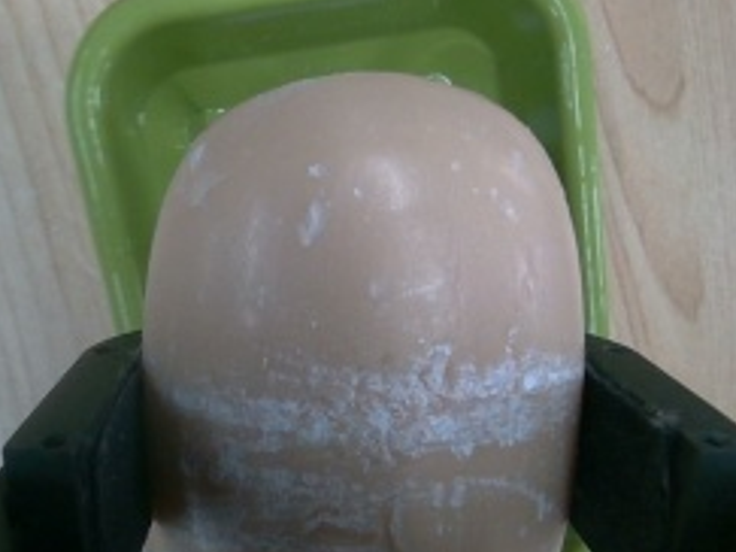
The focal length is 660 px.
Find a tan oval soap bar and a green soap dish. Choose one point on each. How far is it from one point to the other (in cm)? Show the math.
Tan oval soap bar: at (364, 332), depth ≈ 6.7 cm
Green soap dish: at (183, 53), depth ≈ 11.4 cm
Difference across the image ≈ 5.7 cm
Depth difference = 11.4 - 6.7 = 4.7 cm
Total distance = sqrt(difference across the image^2 + depth difference^2) = sqrt(5.7^2 + 4.7^2) = 7.4 cm
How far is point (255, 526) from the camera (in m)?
0.07
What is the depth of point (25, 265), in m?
0.15
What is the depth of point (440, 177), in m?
0.07
